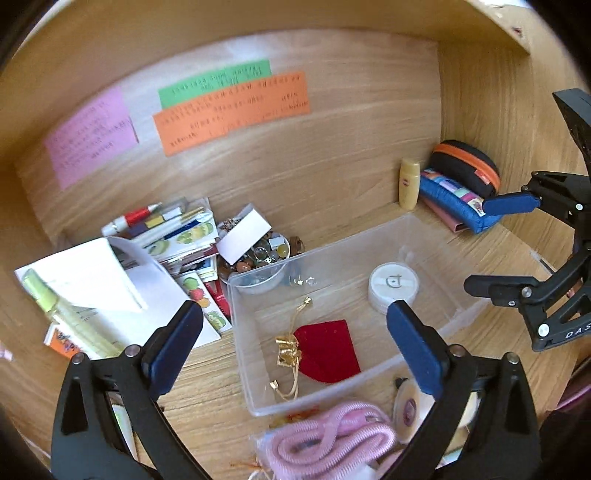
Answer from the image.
Input: From the camera, how far is the point at x=262, y=67, in centimeters? Number only.
Output: 21.9
Input: Quick one: depth of the point at x=405, y=147, in centimeters? Number only.
Output: 36.9
Input: The point at x=171, y=213 and the point at x=410, y=253: which of them is farther from the lens?
Output: point at x=410, y=253
Input: Do you think the point at x=386, y=102 or the point at x=259, y=95 is closer to the camera?
Output: point at x=259, y=95
Input: Where along the depth axis is the point at x=372, y=204, counting from the camera, in centimeters? Number only.
Output: 41.3
Input: Straight-line distance, the point at x=410, y=253 to the point at x=262, y=67, in centimeters? Number only.
Output: 32.1
Input: Measure the point at x=259, y=95 to the point at x=372, y=204, straight line. I need it in centimeters. Number only.
Output: 28.1
Input: Give me the direct distance from the point at x=171, y=213 to the point at x=386, y=102. I need it in centimeters. Number only.
Output: 36.2
